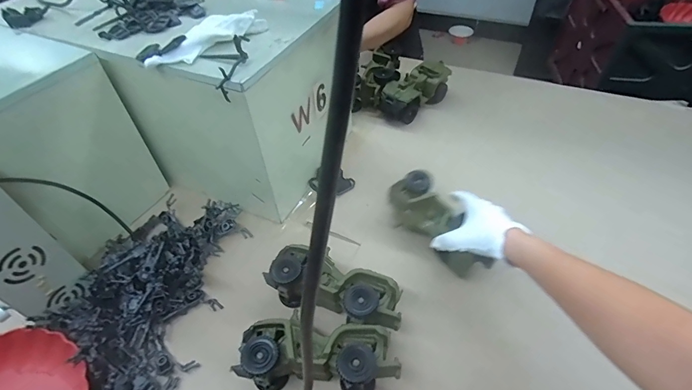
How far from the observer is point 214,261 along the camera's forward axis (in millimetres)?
615

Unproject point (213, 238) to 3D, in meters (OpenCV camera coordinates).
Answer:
(-0.224, 0.072, 0.625)

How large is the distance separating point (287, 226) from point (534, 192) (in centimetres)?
52.8

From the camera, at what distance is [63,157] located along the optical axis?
1.782 feet

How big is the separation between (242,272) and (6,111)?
37.9 centimetres

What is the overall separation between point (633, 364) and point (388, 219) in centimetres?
38.9

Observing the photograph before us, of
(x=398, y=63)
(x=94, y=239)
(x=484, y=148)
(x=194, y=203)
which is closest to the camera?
(x=94, y=239)

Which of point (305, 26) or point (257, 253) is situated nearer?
point (305, 26)

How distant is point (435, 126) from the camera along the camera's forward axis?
2.823ft

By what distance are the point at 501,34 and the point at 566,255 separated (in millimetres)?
2575

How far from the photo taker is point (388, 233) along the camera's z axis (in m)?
0.638

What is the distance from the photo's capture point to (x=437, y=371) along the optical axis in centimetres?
48.1

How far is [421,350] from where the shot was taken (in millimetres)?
498

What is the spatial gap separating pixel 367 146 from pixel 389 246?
0.262 m

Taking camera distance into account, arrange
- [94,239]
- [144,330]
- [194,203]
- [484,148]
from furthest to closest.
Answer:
[484,148]
[194,203]
[94,239]
[144,330]

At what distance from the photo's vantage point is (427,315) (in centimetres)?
52.9

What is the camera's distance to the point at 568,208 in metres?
0.759

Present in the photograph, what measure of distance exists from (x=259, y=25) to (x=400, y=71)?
0.511 metres

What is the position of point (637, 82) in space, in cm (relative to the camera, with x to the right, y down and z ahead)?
(79.6, -30.8, 101.6)

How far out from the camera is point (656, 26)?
0.898 metres

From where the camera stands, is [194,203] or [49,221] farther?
[194,203]

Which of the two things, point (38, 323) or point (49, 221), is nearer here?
point (38, 323)

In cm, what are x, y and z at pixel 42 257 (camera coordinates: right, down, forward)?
(-38.6, 7.9, 47.2)
